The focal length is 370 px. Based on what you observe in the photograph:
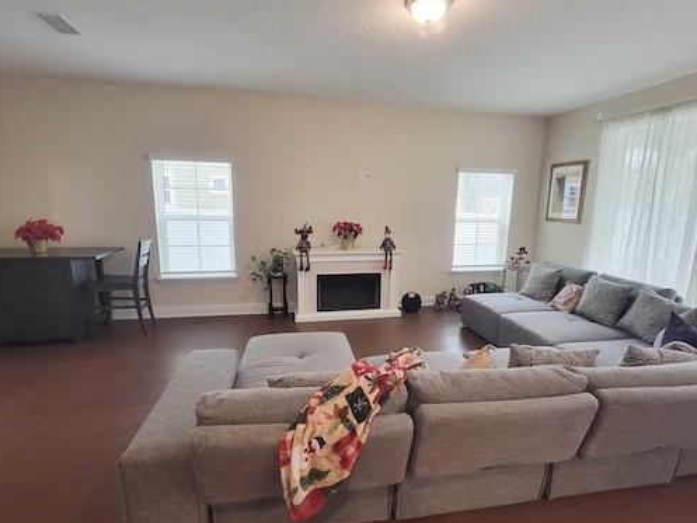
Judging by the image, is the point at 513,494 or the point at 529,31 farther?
the point at 529,31

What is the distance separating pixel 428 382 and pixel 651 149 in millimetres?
3724

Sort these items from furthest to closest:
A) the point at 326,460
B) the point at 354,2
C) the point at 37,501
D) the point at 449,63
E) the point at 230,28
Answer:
the point at 449,63, the point at 230,28, the point at 354,2, the point at 37,501, the point at 326,460

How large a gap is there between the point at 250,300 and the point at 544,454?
383 cm

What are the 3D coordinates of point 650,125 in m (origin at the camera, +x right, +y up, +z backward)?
(2.99, 1.34, -3.55)

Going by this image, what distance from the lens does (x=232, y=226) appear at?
4.53 meters

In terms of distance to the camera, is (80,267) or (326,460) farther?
(80,267)

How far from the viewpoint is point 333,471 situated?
1241 mm

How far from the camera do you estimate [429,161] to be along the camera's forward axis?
4.87 metres

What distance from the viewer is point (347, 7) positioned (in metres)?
2.30

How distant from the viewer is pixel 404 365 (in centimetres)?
161

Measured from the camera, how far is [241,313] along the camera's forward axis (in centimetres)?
470

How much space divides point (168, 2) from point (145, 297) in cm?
316

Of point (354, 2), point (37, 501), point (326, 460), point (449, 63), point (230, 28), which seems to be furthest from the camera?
point (449, 63)

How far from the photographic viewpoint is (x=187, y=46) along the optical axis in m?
3.01

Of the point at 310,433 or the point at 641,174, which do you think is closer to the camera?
the point at 310,433

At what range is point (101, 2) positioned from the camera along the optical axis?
7.69ft

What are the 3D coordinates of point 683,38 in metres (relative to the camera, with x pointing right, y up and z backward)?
(2.38, 1.58, -2.55)

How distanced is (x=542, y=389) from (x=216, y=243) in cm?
397

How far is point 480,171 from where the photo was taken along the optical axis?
501 centimetres

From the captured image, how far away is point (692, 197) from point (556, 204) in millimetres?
1739

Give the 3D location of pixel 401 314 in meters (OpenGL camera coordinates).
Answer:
(0.70, -0.70, -4.74)

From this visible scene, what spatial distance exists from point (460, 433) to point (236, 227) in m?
3.77
